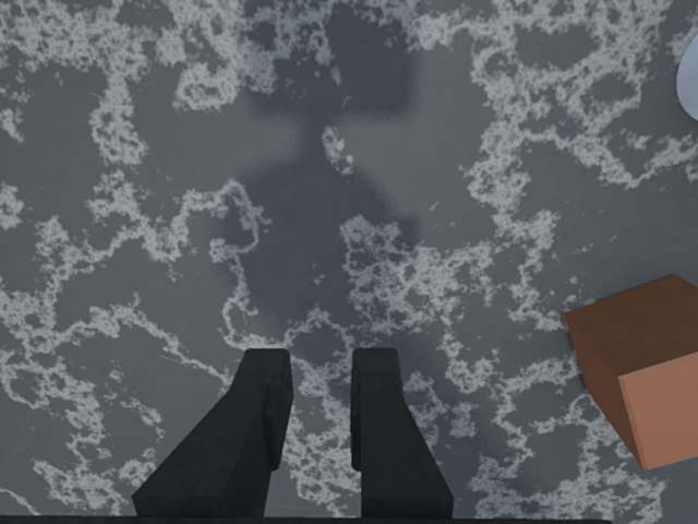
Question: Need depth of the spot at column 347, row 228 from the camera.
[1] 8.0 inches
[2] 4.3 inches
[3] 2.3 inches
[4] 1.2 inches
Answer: 1

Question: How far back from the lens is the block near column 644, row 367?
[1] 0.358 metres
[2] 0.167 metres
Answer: 2

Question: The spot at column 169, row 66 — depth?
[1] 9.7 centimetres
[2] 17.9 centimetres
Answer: 2

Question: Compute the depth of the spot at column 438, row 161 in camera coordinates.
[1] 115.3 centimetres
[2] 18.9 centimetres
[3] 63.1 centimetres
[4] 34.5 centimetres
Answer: 2

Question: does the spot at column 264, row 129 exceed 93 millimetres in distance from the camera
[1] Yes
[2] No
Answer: 1

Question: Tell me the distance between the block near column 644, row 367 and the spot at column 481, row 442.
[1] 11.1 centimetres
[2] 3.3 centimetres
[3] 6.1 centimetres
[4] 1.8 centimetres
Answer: 1

